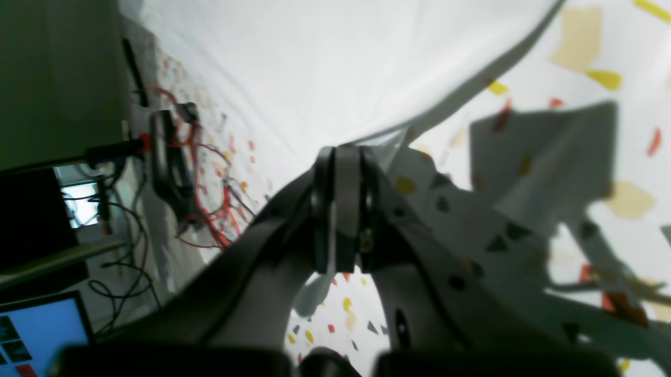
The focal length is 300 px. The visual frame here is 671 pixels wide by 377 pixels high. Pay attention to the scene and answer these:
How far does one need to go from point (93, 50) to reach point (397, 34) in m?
0.699

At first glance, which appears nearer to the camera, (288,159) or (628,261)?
(628,261)

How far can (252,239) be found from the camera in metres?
0.074

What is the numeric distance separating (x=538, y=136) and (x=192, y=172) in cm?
39.7

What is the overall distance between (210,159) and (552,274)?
336 mm

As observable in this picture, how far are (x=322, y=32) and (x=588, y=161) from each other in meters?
0.145

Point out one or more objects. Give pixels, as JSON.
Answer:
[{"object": "monitor", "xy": [28, 338]}]

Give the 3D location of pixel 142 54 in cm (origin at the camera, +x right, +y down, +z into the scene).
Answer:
(-30.3, -21.1, 46.9)

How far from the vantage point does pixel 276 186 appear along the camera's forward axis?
0.814 ft

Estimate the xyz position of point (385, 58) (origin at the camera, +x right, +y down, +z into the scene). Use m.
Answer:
(0.025, -0.064, 0.146)

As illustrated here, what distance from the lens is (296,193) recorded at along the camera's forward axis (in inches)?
3.68

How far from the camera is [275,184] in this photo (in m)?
0.249

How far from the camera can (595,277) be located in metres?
0.101

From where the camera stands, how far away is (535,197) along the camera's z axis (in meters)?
0.112

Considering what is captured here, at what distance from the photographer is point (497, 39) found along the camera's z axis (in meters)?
0.109

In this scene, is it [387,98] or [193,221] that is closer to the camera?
[387,98]

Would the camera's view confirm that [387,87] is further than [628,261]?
Yes

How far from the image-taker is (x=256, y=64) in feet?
0.753
